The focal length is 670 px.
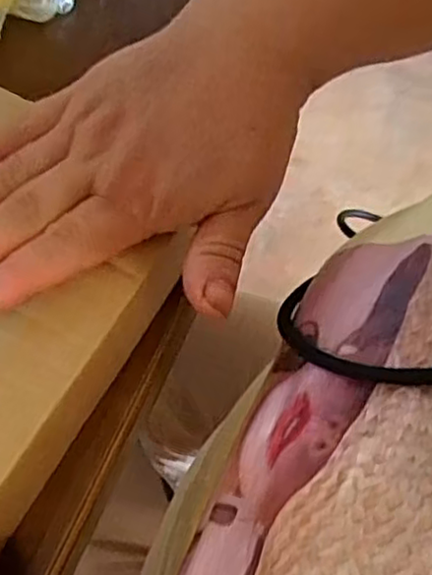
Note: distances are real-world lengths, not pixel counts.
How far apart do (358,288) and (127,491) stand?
0.823m

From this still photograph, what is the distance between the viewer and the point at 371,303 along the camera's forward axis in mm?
250

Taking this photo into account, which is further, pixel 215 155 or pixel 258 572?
pixel 215 155

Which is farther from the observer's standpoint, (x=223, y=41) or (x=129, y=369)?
(x=129, y=369)

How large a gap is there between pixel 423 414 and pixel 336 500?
0.038 meters

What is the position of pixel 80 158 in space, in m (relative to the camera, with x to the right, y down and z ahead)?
(-0.053, -0.049, 0.261)

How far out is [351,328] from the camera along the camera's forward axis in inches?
9.77

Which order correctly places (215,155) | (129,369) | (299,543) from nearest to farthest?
(299,543) → (215,155) → (129,369)

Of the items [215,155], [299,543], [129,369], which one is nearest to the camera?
[299,543]

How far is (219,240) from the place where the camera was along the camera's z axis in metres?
0.260

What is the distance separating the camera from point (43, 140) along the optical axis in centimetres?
27.0

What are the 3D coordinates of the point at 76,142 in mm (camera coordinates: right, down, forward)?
(-55, -56, 263)

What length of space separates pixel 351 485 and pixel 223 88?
15.1 cm

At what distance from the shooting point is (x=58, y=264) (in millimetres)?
253

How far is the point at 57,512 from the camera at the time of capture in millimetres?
304

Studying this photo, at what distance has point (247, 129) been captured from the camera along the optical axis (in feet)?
0.834

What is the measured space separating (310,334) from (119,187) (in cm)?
9.2

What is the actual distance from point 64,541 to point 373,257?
0.190 metres

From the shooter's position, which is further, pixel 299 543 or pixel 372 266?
pixel 372 266

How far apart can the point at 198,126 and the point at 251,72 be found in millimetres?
29

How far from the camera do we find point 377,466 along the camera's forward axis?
0.200 meters

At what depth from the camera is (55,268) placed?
0.253 m

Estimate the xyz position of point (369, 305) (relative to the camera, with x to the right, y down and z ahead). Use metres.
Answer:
(0.055, 0.007, 0.250)
